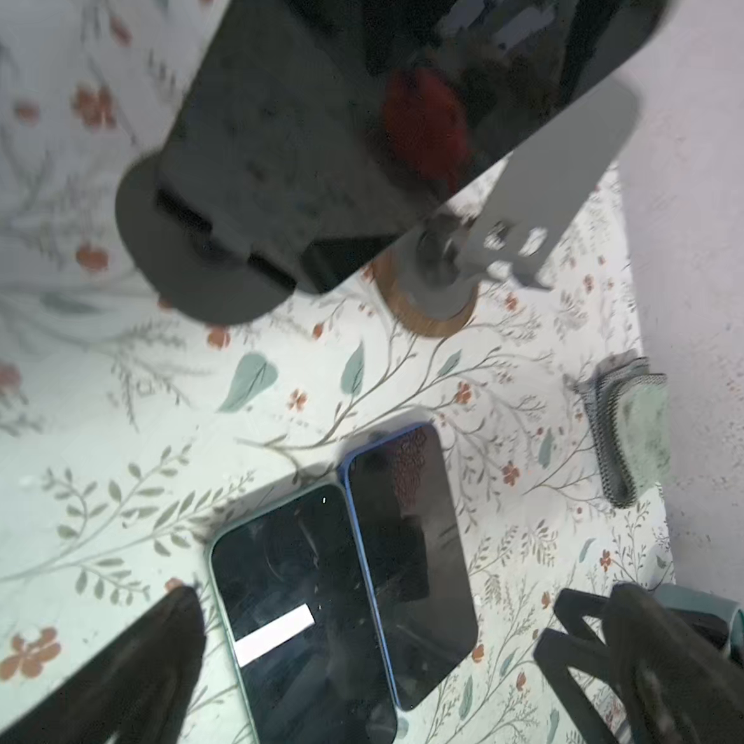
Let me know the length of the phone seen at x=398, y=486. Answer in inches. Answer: 5.4
